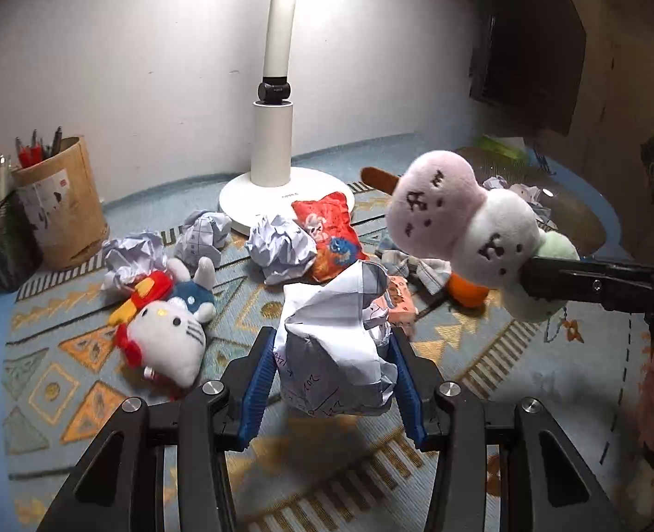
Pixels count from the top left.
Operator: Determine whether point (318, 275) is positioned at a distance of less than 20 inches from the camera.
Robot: yes
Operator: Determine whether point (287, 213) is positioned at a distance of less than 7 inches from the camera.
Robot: no
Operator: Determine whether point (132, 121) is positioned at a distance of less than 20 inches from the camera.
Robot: yes
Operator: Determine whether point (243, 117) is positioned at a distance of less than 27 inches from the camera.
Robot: yes
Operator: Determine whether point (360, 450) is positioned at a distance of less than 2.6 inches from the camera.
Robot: no
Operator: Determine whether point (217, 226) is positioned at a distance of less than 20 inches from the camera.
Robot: yes
